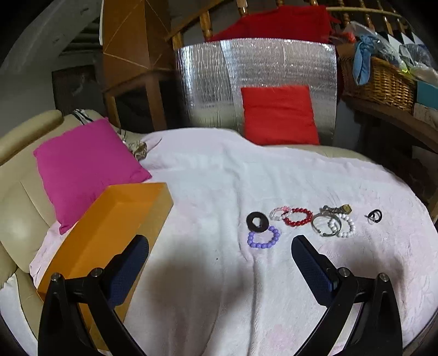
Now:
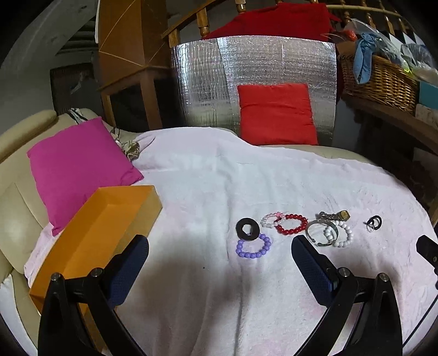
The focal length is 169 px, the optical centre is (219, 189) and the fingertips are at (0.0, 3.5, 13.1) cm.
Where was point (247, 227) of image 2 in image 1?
[257, 220]
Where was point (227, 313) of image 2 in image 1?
[241, 301]
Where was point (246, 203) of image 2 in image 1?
[254, 199]
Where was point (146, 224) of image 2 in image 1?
[158, 220]
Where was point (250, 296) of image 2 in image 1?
[263, 283]
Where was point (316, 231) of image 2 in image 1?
[320, 223]
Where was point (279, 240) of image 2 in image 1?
[286, 232]
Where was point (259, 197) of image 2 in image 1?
[266, 193]
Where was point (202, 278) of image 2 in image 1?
[215, 269]
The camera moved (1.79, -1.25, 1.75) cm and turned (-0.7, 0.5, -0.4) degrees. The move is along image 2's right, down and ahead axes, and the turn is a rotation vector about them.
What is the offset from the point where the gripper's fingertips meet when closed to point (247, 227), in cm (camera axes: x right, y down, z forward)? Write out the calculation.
Same point in image 1: (257, 220)
Lens distortion: small
Corrected for the turn = (257, 220) rotated by (0.7, -0.5, 0.4) degrees = (255, 218)
Parallax in y = 218 - 227 = -9 px, too small to triangulate
Estimated depth ~ 30.5 cm
Right of the camera ~ 5.3 cm
Down from the camera ~ 7.1 cm
Offset = (right, down, depth) - fingertips = (5.3, 7.1, 30.5) - (0.0, 3.5, 13.1) = (5.3, 3.6, 17.4) cm
Between the fingers? no
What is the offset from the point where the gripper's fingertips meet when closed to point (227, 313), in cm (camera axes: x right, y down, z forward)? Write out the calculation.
Same point in image 1: (241, 301)
Lens distortion: too large to triangulate
Estimated depth ~ 18.3 cm
Right of the camera ~ 1.1 cm
Down from the camera ~ 16.7 cm
Offset = (right, down, depth) - fingertips = (1.1, 16.7, 18.3) - (0.0, 3.5, 13.1) = (1.1, 13.2, 5.2) cm
Between the fingers? no
